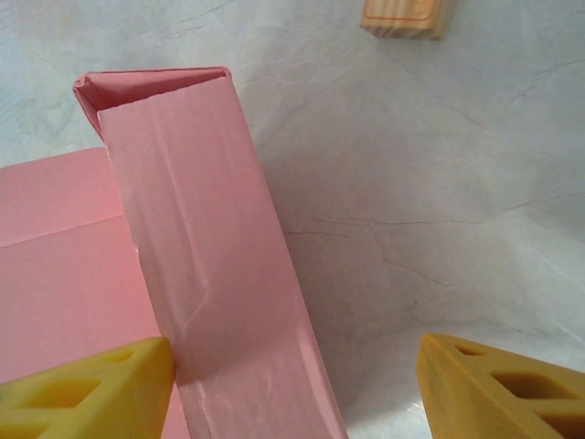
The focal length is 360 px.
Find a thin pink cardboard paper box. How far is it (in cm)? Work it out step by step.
Position in the image: (224, 290)
Endpoints: (145, 279), (282, 233)
Size in pixels = sqrt((282 - 145)^2 + (279 - 233)^2) = 145 px
True size: about 3.8 cm
Distance = focal length * true size / size in pixels = 360 * 3.8 / 145 = 9.4 cm
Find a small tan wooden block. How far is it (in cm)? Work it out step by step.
Position in the image: (388, 18)
Endpoints: (362, 19), (450, 19)
Size in pixels = 450 - 362 = 88 px
True size: about 3.1 cm
Distance = focal length * true size / size in pixels = 360 * 3.1 / 88 = 12.7 cm
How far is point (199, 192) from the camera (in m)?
0.100
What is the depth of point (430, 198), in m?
0.141
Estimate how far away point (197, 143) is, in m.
0.102
